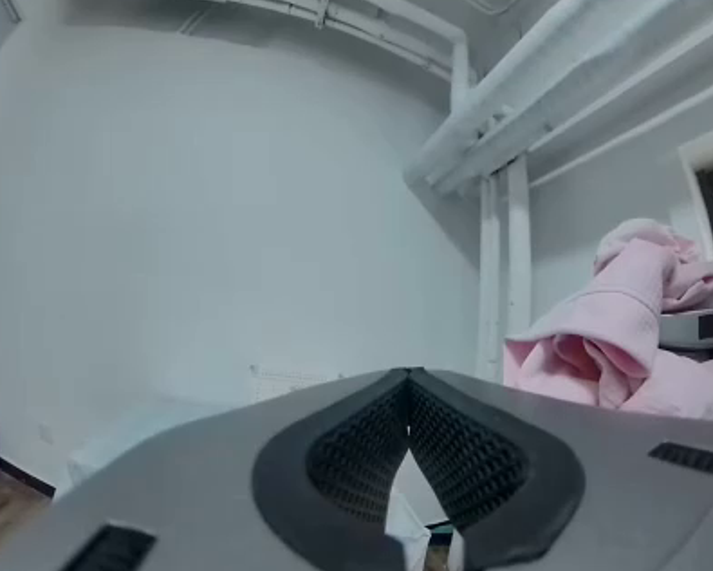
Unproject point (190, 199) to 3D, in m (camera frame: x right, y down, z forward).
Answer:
(-0.778, -0.363, 1.158)

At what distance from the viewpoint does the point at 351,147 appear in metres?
1.38

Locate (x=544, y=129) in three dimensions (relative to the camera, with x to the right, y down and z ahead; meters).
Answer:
(0.752, -0.621, 0.817)

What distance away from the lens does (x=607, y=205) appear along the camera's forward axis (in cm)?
80.6

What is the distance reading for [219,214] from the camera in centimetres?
118.8

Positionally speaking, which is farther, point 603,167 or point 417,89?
point 417,89

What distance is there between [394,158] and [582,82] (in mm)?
1041

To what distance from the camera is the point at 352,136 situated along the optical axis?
1.39m

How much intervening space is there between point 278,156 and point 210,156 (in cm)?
33.8

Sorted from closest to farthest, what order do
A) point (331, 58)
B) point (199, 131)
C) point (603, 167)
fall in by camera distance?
point (603, 167) < point (199, 131) < point (331, 58)

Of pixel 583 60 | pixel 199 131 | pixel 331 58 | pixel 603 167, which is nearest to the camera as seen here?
pixel 583 60

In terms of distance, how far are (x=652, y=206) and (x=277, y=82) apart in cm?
194.8

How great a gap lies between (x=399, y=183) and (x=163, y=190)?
120.1cm

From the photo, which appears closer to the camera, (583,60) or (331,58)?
(583,60)

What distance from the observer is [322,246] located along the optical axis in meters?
1.29

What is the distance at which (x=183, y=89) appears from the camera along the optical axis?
1.16m

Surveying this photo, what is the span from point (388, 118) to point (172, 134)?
1214 millimetres

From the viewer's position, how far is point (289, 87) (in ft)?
4.33

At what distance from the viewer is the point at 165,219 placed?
112.3 cm

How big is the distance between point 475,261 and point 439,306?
1.235 feet

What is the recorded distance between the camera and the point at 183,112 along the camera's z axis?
116.0 cm

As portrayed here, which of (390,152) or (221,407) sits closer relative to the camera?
(221,407)

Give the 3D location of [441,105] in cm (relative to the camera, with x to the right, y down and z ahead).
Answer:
(56.8, -126.2, 158.4)
